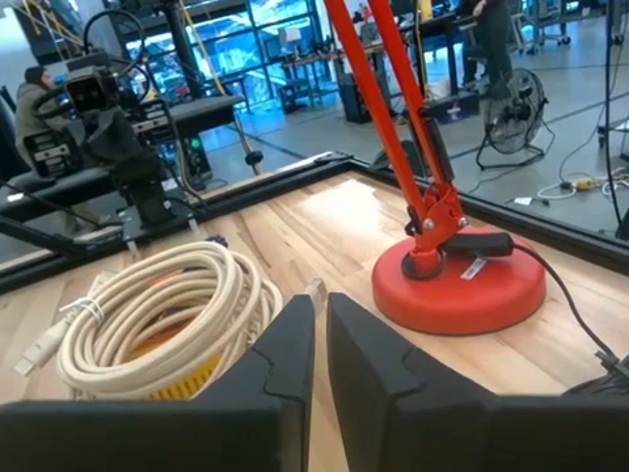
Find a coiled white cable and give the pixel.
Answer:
[160, 315]

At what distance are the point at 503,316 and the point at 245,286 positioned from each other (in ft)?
0.659

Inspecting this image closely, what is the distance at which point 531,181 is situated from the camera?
8.862 feet

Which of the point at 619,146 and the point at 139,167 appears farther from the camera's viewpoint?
the point at 619,146

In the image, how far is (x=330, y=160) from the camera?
831 mm

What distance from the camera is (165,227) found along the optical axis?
696 mm

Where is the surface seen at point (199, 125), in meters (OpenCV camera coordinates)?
(-0.333, -0.320, 1.208)

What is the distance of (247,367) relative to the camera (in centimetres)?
6.6

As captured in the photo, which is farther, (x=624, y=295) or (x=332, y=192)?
(x=332, y=192)

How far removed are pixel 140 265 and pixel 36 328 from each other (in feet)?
0.991

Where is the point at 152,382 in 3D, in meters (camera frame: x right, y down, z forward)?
(-0.089, 0.080, 0.225)

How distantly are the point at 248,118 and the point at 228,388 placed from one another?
582.5 cm

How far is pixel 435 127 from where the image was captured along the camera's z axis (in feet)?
1.112

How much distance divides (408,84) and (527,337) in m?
0.209

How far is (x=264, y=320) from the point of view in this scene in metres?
0.262

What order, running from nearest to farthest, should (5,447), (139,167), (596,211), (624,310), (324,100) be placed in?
(5,447)
(624,310)
(139,167)
(596,211)
(324,100)

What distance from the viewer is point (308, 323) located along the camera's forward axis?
0.086 metres

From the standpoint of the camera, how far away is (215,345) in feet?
0.788
